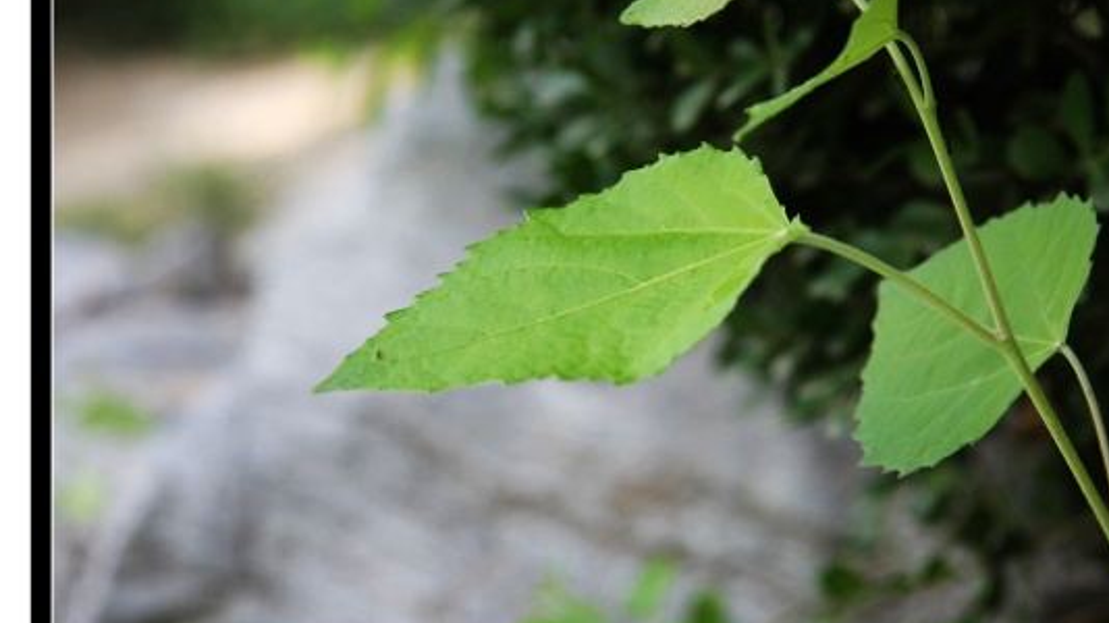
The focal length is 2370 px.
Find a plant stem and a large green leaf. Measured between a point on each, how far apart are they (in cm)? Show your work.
Plant stem: at (989, 285), depth ~ 42.2 cm
Large green leaf: at (588, 283), depth ~ 41.2 cm
Gap in the image plane ~ 7.1 cm
Depth gap = 42.2 - 41.2 = 1.0 cm
Distance = sqrt(gap in the image plane**2 + depth gap**2) = sqrt(7.1**2 + 1.0**2) = 7.2 cm
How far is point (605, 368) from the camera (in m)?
0.401
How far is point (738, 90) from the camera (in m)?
0.612
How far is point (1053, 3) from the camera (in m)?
0.617
